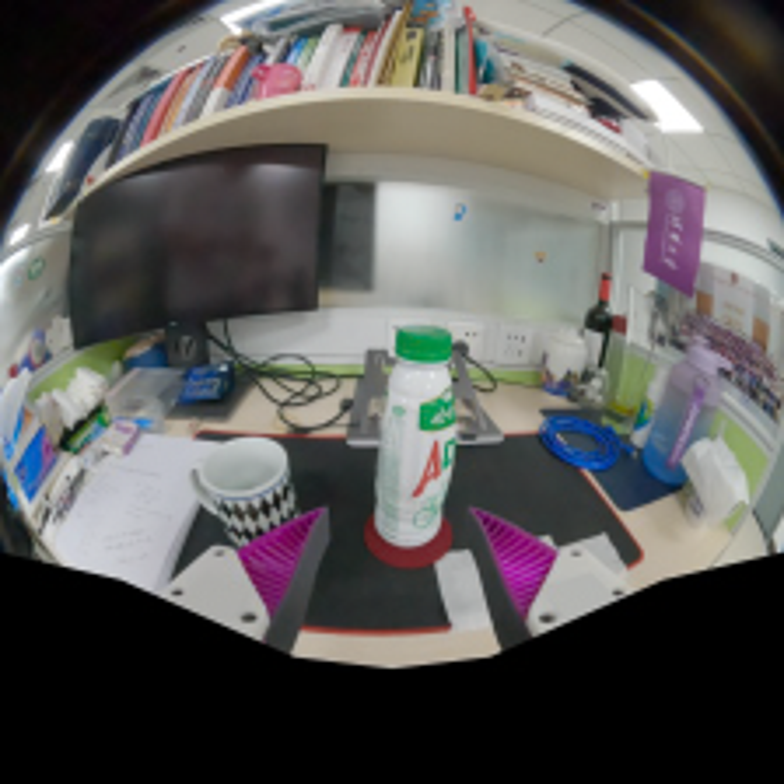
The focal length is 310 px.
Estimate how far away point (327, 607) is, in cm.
22.6
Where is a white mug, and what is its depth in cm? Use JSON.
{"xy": [243, 474], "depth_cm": 27.0}
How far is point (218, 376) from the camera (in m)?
0.552
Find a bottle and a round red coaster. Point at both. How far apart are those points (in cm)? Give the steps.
Bottle: at (418, 449), depth ≈ 23.0 cm
Round red coaster: at (435, 547), depth ≈ 29.0 cm
Difference in the image plane ≈ 12.3 cm
Depth difference = 29.0 - 23.0 = 6.0 cm
Straight-line distance = sqrt(difference in the image plane^2 + depth difference^2) = sqrt(12.3^2 + 6.0^2) = 13.7 cm
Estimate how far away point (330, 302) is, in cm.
67.0
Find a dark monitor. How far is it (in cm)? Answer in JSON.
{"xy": [204, 239], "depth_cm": 45.3}
